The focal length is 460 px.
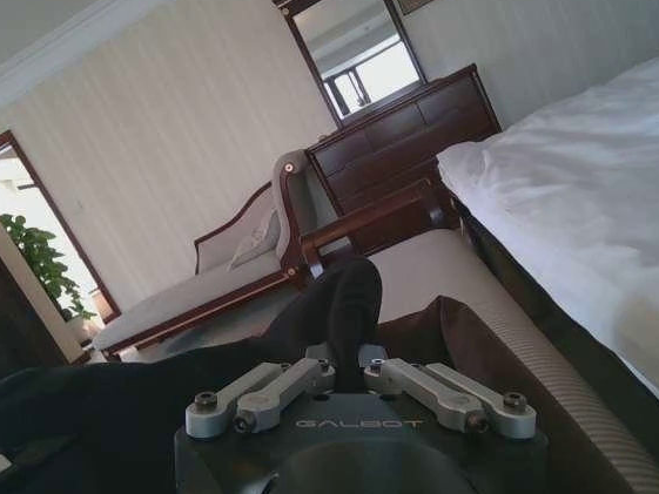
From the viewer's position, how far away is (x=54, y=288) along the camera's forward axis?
4.73 metres

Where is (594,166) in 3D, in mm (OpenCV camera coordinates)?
(364, -111, 635)

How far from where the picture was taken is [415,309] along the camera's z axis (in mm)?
943

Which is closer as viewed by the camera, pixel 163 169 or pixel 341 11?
pixel 341 11

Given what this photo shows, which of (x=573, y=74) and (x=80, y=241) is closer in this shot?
(x=573, y=74)

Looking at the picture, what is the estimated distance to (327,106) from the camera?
3269mm

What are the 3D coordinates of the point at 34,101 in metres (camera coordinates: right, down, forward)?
(-2.260, -1.117, 3.465)

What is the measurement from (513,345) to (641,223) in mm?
327

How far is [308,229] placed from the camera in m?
3.04

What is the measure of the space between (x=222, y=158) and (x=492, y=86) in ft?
6.59

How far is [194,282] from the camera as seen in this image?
326.6cm

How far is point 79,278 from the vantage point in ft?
15.66

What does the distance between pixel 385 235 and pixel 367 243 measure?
0.467 ft

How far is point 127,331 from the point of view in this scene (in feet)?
10.26

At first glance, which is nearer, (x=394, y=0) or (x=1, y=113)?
(x=394, y=0)

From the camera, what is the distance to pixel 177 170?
351.5cm

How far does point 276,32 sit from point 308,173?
3.315 ft
